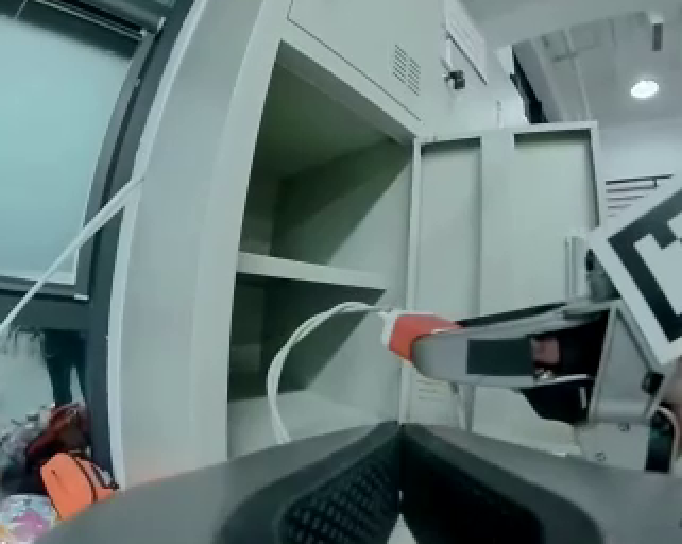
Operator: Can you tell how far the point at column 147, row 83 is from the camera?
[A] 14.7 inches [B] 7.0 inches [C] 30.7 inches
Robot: C
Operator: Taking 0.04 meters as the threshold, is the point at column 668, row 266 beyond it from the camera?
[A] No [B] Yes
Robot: B
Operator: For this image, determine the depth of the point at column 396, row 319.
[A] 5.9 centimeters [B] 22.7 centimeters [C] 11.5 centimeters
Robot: B
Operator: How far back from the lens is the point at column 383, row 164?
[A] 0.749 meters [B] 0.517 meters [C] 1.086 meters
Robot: B
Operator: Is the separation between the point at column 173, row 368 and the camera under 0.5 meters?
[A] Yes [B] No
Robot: A
